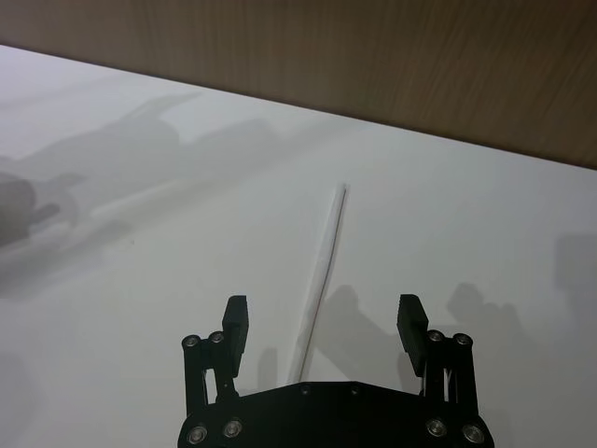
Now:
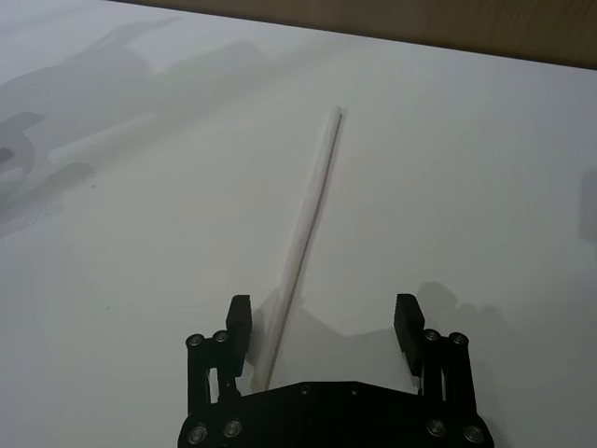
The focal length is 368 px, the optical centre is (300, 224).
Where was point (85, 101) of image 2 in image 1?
[122, 165]
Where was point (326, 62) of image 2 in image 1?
[332, 141]
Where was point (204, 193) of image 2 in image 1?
[229, 253]
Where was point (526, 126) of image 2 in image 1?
[501, 205]
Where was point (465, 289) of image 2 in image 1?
hidden
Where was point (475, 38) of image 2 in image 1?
[457, 128]
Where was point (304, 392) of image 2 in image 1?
on the gripper
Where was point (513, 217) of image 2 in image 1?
[492, 284]
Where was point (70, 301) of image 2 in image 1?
[111, 347]
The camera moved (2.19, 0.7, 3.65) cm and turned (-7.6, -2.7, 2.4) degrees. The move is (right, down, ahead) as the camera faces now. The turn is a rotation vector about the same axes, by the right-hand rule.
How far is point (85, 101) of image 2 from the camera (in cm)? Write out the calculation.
In image 1: (122, 165)
Lens distortion: small
Without the rotation = (122, 165) rotated by (7.6, 2.7, -2.4) degrees = (135, 123)
Shift in x = 135 - 85 = 50 px
Pixels from centre = 135 - 300 = -165 px
Depth = (focal length * move right - pixels from centre * move ahead) / shift = (368 * 2.19 - (-165) * 3.65) / 50 = (805.92 - (-602.25)) / 50 = 1408.17 / 50 = 28.2 cm
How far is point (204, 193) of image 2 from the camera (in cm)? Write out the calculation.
In image 1: (229, 253)
Lens distortion: small
Without the rotation = (229, 253) rotated by (7.6, 2.7, -2.4) degrees = (247, 207)
Shift in x = 247 - 204 = 43 px
Pixels from centre = 247 - 300 = -53 px
Depth = (focal length * move right - pixels from centre * move ahead) / shift = (368 * 2.19 - (-53) * 3.65) / 43 = (805.92 - (-193.45)) / 43 = 999.37 / 43 = 23.2 cm
